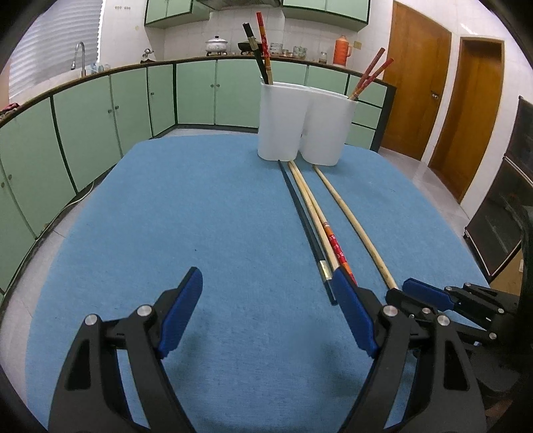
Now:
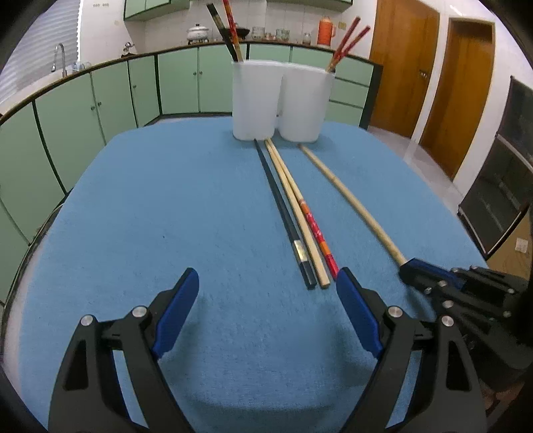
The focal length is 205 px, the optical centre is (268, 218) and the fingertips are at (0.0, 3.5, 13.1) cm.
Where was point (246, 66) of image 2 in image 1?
[276, 88]
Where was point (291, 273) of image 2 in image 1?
[317, 290]
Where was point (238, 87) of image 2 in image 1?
[267, 108]
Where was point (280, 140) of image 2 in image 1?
[302, 162]
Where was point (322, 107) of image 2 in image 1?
[344, 132]
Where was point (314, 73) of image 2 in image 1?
[340, 100]
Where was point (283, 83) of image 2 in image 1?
[310, 107]
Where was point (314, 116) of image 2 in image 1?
[336, 141]
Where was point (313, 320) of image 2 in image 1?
[338, 333]
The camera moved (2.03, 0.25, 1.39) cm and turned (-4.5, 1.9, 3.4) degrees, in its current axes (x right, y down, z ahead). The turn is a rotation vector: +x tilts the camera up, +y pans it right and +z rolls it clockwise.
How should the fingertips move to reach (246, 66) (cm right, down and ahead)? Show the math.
Match in image 1: (276, 88)
Lens distortion: too large to triangulate
Estimated depth: about 20.8 cm
Right of the camera: about -2.8 cm
Down from the camera: about -19.5 cm
From the fingertips = (right, down, depth) - fingertips = (-2.8, -19.5, 20.8) - (0.0, 3.5, 13.1) = (-2.8, -23.0, 7.7) cm
Between the fingers? no
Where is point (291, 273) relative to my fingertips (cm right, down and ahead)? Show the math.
Match in image 1: (317, 290)
Lens distortion: too large to triangulate
Estimated depth: about 14.6 cm
Right of the camera: about 1.7 cm
Down from the camera: about 4.1 cm
From the fingertips = (right, down, depth) - fingertips = (1.7, 4.1, 14.6) - (0.0, 3.5, 13.1) = (1.7, 0.6, 1.5) cm
Between the fingers? maybe
